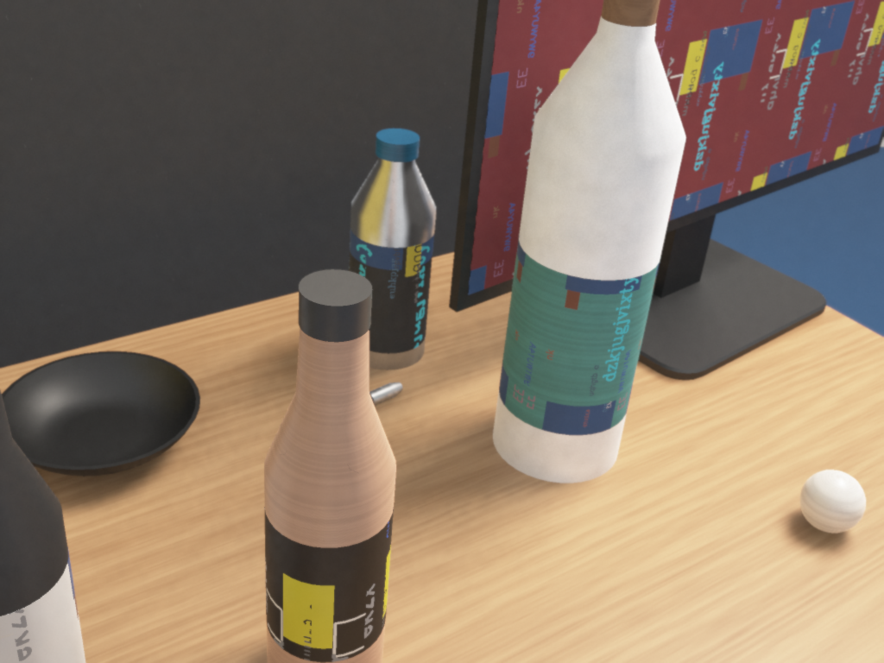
(1) Are the camera and the bowl @ x=100, y=412 separated by more than 45 centimeters? Answer yes or no.
Solution: Yes
(2) Pixel x=328, y=481 or the bottle @ x=394, y=249, farther from camera?
Solution: bottle @ x=394, y=249
(3) Which is closer to where the photo was taken from, pixel x=603, y=110 or the plug @ x=385, y=392?
Solution: pixel x=603, y=110
(4) What is the distance between the camera and pixel x=397, y=540, in centimeters?
Solution: 62.9
(5) At what distance from the camera does pixel x=752, y=211 appear, in centimeters?
Solution: 267.3
(6) What's the z-distance of pixel x=327, y=328 from the camera, in centimeters?
Solution: 41.5
(7) Would you say pixel x=880, y=144 sits under 58 centimeters away from the camera? Answer yes or no.
Solution: No
